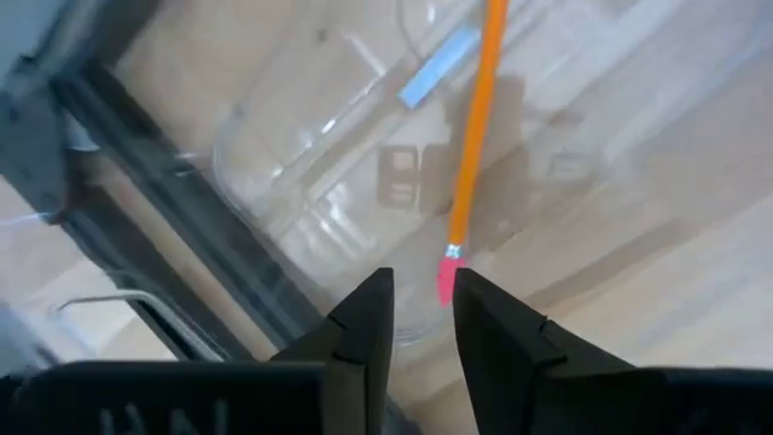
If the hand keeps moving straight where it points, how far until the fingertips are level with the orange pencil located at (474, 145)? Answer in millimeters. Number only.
81
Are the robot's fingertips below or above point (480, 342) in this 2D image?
above
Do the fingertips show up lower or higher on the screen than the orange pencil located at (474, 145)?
lower
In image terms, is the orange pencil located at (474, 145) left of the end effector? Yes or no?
no
